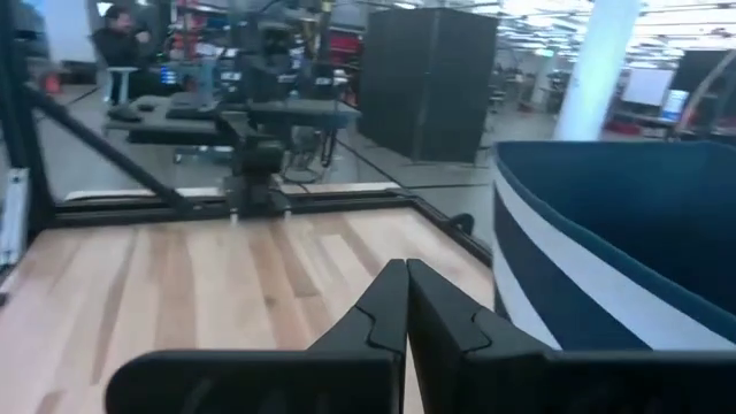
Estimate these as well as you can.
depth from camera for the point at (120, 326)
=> Approximately 44.5 centimeters.
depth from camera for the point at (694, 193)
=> Approximately 45.6 centimeters.
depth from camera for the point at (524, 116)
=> Approximately 438.0 centimeters.
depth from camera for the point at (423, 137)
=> Approximately 416.6 centimeters.
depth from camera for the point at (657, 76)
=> Approximately 337.1 centimeters.
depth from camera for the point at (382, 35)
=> Approximately 427.9 centimeters.
